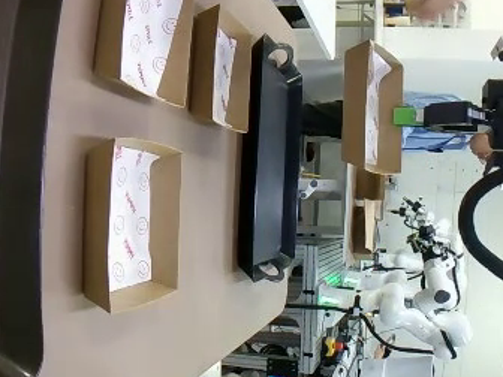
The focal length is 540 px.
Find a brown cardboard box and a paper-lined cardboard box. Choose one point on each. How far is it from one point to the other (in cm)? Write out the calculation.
Brown cardboard box: pixel (165, 169), depth: about 53.7 cm
Paper-lined cardboard box: pixel (142, 50), depth: about 49.2 cm
Offset in the image plane: about 11.5 cm
Depth offset = 53.7 - 49.2 = 4.5 cm
Distance = sqrt(offset in the image plane^2 + depth offset^2) = sqrt(11.5^2 + 4.5^2) = 12.3 cm
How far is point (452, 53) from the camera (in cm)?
425.7
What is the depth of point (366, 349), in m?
3.023
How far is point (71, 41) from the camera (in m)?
0.389
